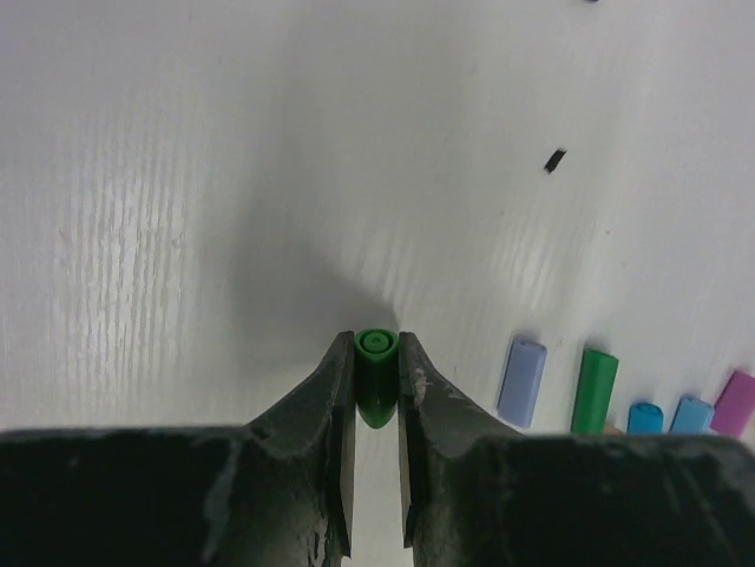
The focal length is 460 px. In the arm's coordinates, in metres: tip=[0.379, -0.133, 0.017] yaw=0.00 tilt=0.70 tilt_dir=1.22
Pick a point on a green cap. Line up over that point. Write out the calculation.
Green cap: at (376, 384)
Spot straight below the gripper: (373, 337)
Error right in the picture ≈ -0.006 m
Error up in the picture ≈ -0.004 m
Picture right, in the arm's axes = (cos(yaw), sin(yaw)) = (cos(0.00), sin(0.00)) = (1.000, 0.000)
Picture up, in the arm's axes = (-sin(yaw), cos(yaw)) = (0.000, 1.000)
Move = error right × picture right + error up × picture up = -0.006 × (1.000, 0.000) + (-0.004) × (0.000, 1.000) = (-0.006, -0.004) m
New position = tip + move = (0.379, -0.133) + (-0.006, -0.004) = (0.373, -0.137) m
Length of the move = √((-0.006)² + (-0.004)²) = 0.007 m
Lined up before the move (within 0.02 m)? 0.007 < 0.02, so yes
